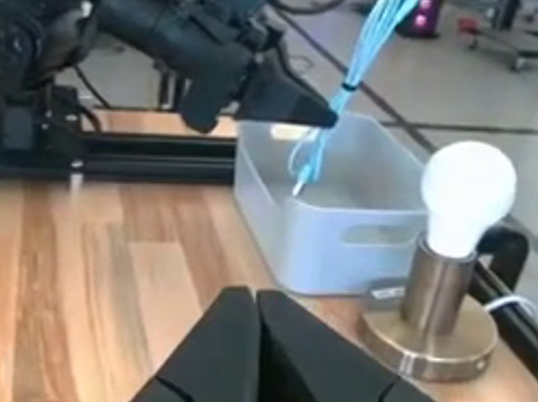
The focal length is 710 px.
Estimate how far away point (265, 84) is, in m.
0.55
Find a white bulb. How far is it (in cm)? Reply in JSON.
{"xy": [471, 173], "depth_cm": 45.1}
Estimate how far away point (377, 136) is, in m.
0.68
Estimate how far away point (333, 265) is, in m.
0.54
